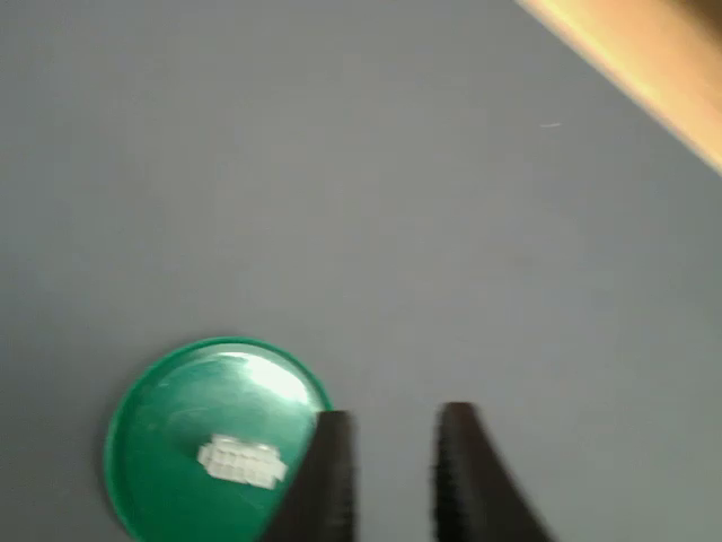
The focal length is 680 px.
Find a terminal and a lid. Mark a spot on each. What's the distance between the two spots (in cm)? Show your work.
Terminal: at (239, 461), depth ≈ 24.2 cm
Lid: at (170, 405), depth ≈ 25.5 cm
Offset in the image plane ≈ 3.3 cm
Depth offset = 25.5 - 24.2 = 1.3 cm
Distance = sqrt(offset in the image plane^2 + depth offset^2) = sqrt(3.3^2 + 1.3^2) = 3.5 cm
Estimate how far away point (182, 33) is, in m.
0.266
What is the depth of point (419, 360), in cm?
27.5
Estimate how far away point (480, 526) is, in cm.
13.0
